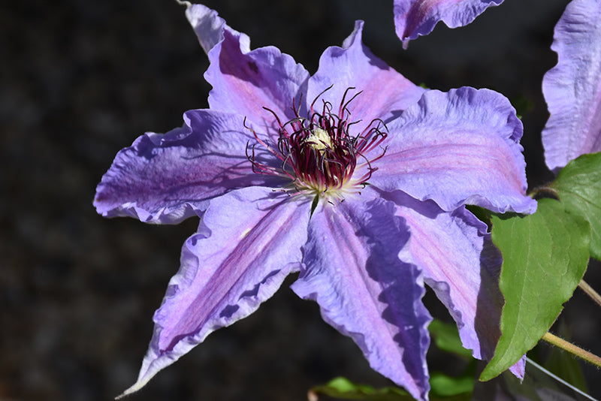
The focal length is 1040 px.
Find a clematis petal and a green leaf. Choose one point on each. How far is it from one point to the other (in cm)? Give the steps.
Clematis petal: pixel (227, 271), depth ≈ 29.0 cm
Green leaf: pixel (536, 275), depth ≈ 28.7 cm
Gap in the image plane ≈ 8.5 cm
Depth gap = 29.0 - 28.7 = 0.3 cm
Straight-line distance = √(gap in the image plane² + depth gap²) = √(8.5² + 0.3²) = 8.5 cm
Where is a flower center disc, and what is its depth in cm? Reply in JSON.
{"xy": [323, 151], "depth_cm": 31.7}
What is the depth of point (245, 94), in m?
0.317
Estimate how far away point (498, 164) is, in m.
0.290
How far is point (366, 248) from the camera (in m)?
0.289
